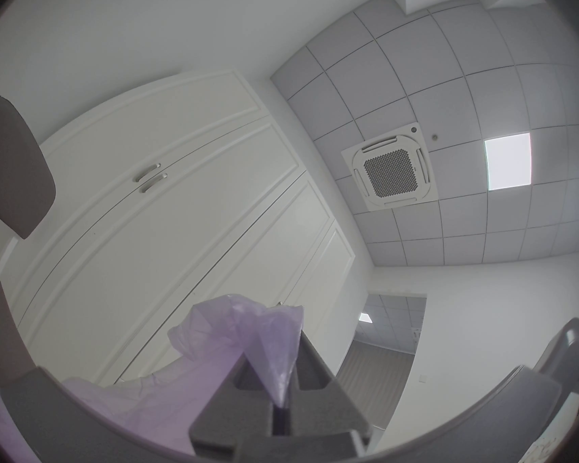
> Depth to pixel (232, 248), please.
0.693 metres.
> Kindly provide the distance between pixel (343, 200) and pixel (181, 286).
2.303 metres.
> Farther one, pixel (301, 285) or pixel (357, 155)?
Pixel (357, 155).
> For my depth test, please say which of pixel (126, 191) and pixel (371, 226) is the farther object.
Pixel (371, 226).
